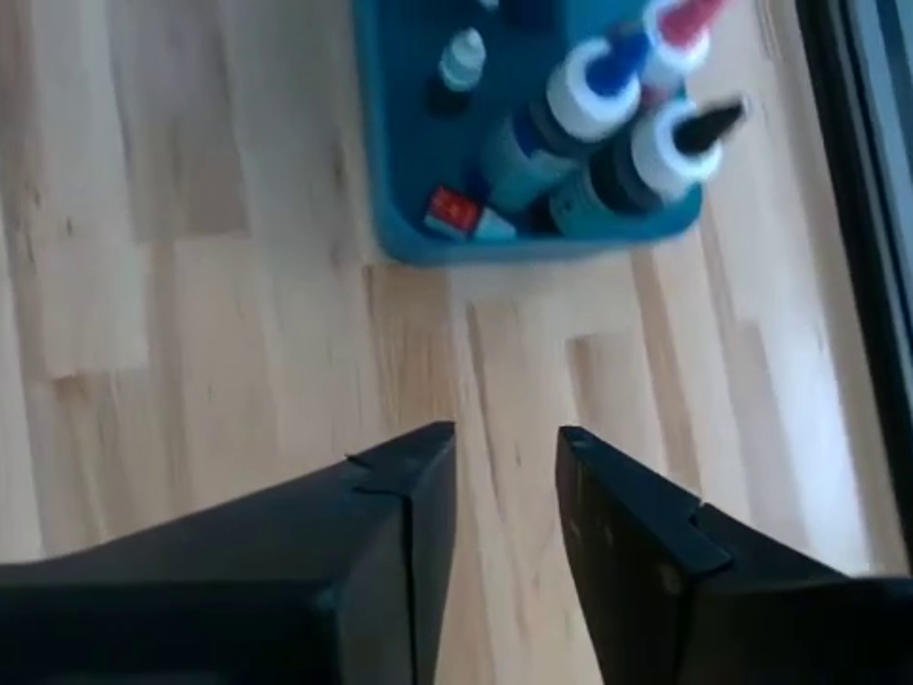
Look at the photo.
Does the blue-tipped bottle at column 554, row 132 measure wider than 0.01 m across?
yep
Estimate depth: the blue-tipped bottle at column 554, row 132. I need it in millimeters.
Looks like 212 mm.
